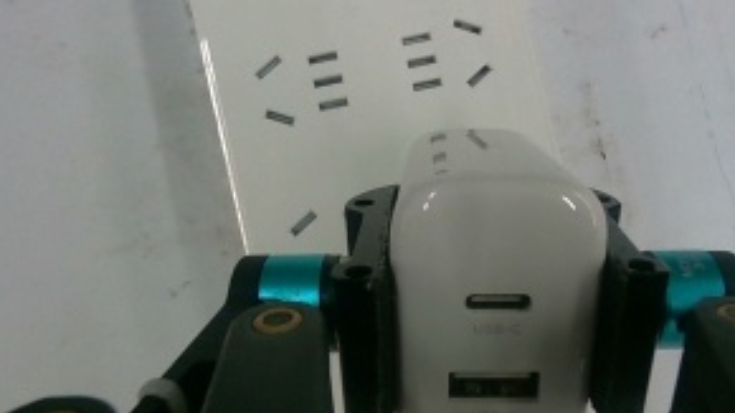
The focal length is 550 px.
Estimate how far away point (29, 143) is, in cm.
16.7
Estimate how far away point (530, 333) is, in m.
0.09
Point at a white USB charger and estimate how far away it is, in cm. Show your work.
Position in the image: (495, 328)
Endpoints: (399, 309), (596, 309)
Apparent size = 596 - 399 = 197 px
True size ≈ 3.1 cm
Distance = focal length × true size / apparent size = 550 × 3.1 / 197 = 8.7 cm
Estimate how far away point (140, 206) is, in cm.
16.8
